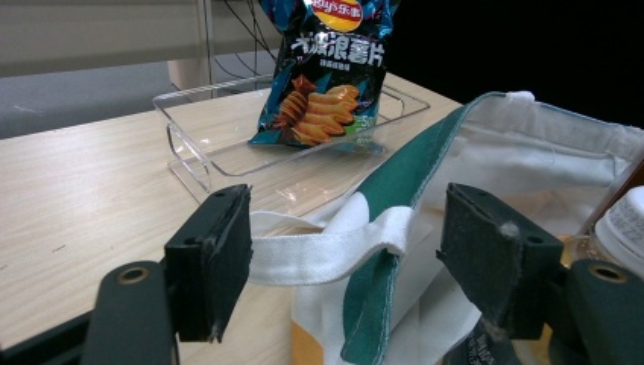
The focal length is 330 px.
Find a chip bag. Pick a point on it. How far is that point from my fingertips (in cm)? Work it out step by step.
Where the fingertips would meet: pixel (350, 204), depth ≈ 11.4 cm
Chip bag: pixel (321, 107), depth ≈ 35.2 cm
Ahead = object depth − fingertip depth = 35.2 − 11.4 = 23.8 cm
Right of the fingertips ≈ -1.0 cm
Down from the fingertips ≈ -8.8 cm
Straight-line distance = √(ahead² + right² + down²) = √(23.8² + (-1.0)² + (-8.8)²) = 25.4 cm
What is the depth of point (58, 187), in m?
0.312
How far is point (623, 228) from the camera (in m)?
0.101
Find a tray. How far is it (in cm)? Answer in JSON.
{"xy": [296, 178], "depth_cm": 36.1}
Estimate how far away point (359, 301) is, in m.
0.150
